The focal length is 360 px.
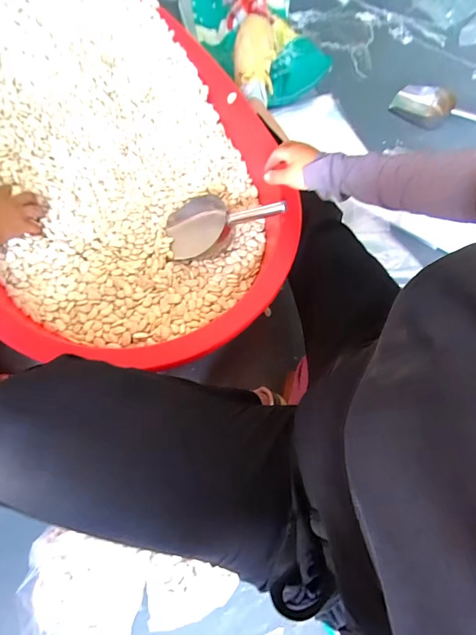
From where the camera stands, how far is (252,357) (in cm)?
75.7

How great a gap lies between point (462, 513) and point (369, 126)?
1.168 metres

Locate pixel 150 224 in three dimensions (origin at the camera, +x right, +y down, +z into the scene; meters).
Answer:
(-0.180, -0.193, 0.735)

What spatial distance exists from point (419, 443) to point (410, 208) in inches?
16.20

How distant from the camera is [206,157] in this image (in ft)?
2.436

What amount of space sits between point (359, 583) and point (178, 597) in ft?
1.347

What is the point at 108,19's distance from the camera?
2.510 feet

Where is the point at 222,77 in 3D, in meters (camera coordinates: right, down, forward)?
(-0.032, -0.487, 0.721)

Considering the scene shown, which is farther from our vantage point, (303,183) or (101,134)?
(101,134)

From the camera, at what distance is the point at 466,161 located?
1.401ft

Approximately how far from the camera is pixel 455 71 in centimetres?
110.1

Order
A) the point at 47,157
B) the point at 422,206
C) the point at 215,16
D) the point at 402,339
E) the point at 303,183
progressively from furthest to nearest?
the point at 215,16
the point at 47,157
the point at 303,183
the point at 422,206
the point at 402,339

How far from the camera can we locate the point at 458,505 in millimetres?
152

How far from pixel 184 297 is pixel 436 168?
0.430 metres

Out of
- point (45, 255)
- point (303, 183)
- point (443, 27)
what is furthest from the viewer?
point (443, 27)

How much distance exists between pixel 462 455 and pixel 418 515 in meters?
0.035

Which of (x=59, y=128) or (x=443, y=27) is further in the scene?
(x=443, y=27)

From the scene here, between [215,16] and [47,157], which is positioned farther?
[215,16]

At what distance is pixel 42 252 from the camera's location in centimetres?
64.8

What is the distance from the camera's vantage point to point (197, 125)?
0.747 metres

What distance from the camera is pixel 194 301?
0.646 m

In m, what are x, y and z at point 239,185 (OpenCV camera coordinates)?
(0.003, -0.276, 0.744)

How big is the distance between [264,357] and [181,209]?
1.158 feet
